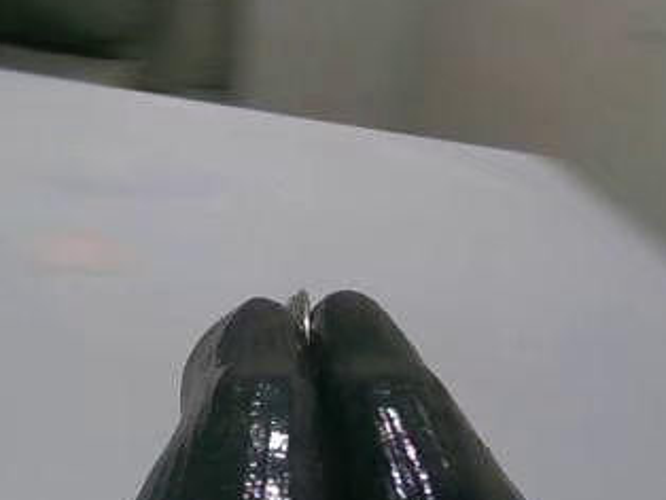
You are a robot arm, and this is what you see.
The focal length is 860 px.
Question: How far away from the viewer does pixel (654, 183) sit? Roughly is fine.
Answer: About 36 in.

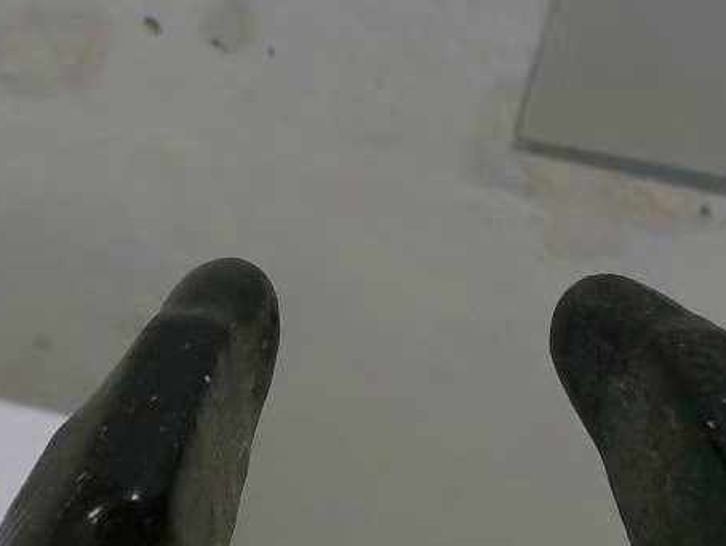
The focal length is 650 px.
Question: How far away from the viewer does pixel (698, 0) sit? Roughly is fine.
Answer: About 10 in.

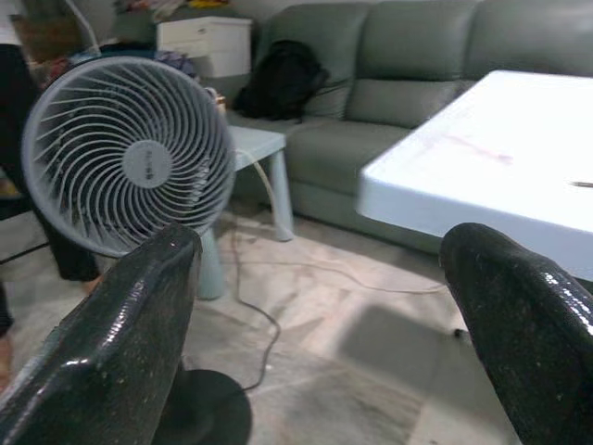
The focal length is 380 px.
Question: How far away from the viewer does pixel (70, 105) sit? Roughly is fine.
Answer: About 17 in.

